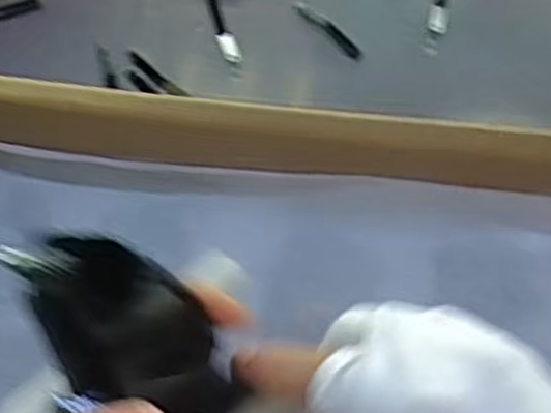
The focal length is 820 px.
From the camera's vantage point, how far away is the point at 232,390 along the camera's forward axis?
293 millimetres

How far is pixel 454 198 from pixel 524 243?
4.7 centimetres

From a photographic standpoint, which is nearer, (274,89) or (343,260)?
(343,260)

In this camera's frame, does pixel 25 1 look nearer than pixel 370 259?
No

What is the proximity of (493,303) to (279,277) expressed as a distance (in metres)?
0.114

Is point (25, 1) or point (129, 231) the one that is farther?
point (25, 1)

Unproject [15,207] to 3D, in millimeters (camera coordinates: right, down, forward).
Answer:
(-148, 1, 467)

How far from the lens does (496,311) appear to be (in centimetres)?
42.5

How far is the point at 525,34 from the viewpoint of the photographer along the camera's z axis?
495mm

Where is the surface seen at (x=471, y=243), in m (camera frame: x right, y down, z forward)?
(0.109, 0.021, 0.452)

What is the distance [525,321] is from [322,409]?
0.199m

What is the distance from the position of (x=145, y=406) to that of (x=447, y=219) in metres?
0.274

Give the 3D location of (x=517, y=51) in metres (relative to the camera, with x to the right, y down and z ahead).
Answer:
(0.144, -0.092, 0.494)

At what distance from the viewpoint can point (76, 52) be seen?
19.06 inches

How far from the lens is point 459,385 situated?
0.242 meters

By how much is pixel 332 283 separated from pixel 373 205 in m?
0.059

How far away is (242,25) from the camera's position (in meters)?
0.492

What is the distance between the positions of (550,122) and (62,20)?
29.7 cm

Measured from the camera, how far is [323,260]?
445 millimetres

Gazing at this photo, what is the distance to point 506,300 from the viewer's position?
0.429 metres

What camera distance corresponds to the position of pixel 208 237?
449 mm
